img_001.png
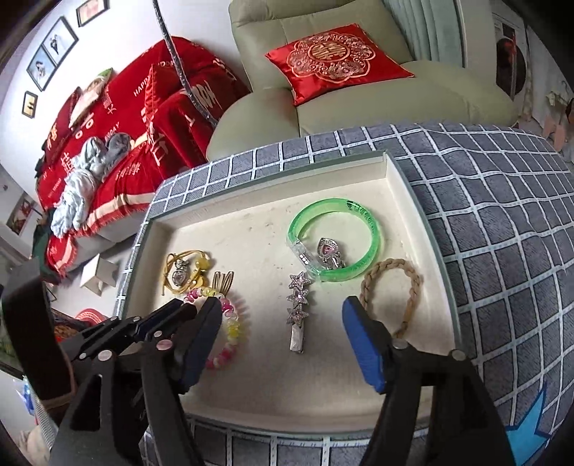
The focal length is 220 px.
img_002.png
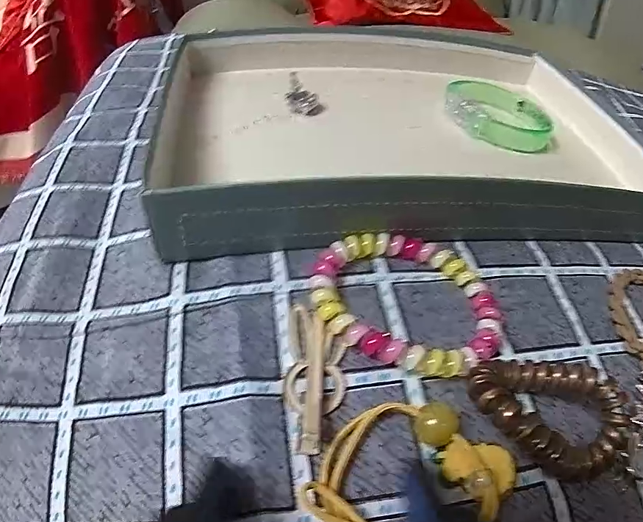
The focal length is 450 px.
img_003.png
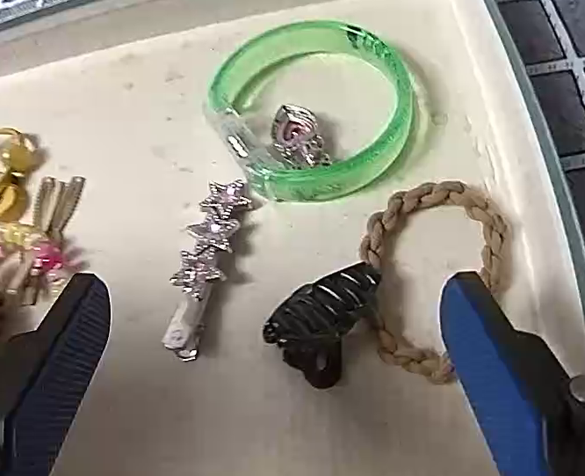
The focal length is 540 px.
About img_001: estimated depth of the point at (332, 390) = 12.5 cm
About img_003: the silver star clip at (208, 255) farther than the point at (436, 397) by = 2.8 cm
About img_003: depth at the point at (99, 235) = 19.6 cm
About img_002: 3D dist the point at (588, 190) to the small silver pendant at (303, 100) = 17.4 cm
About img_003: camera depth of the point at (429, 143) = 18.3 cm
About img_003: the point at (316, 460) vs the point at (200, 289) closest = The point at (316, 460)
